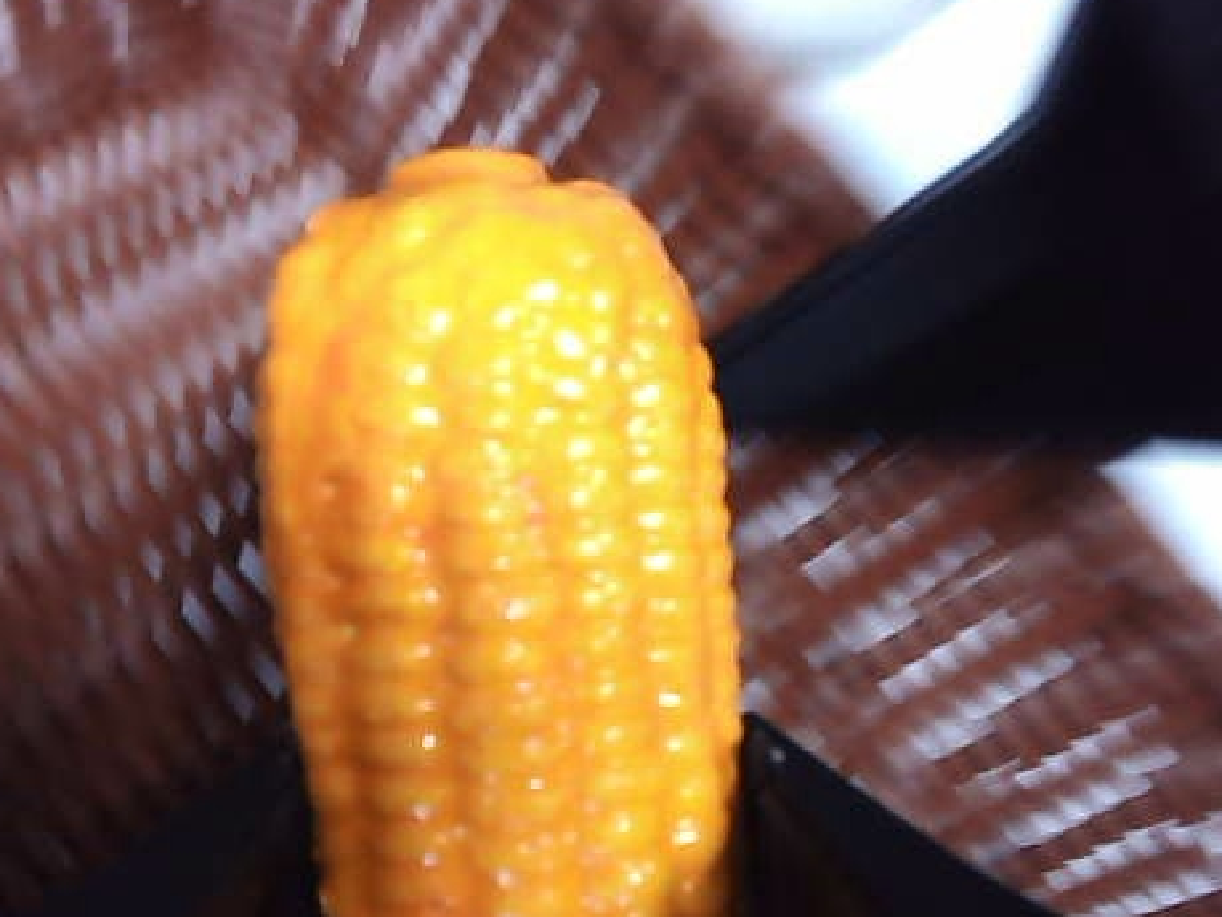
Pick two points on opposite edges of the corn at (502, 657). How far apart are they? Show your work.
True size: about 4.3 cm
Edge pixels: (289, 674), (737, 639)
Size in pixels = sqrt((737 - 289)^2 + (674 - 639)^2) = 449 px
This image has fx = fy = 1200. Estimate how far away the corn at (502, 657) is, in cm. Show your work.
Depth = focal length * true size / size in pixels = 1200 * 4.3 / 449 = 11.5 cm
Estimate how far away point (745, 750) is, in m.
0.121
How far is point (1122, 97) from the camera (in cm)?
14.1
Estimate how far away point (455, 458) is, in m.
0.104
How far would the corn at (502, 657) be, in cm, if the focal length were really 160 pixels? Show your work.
Depth = focal length * true size / size in pixels = 160 * 4.3 / 449 = 1.5 cm
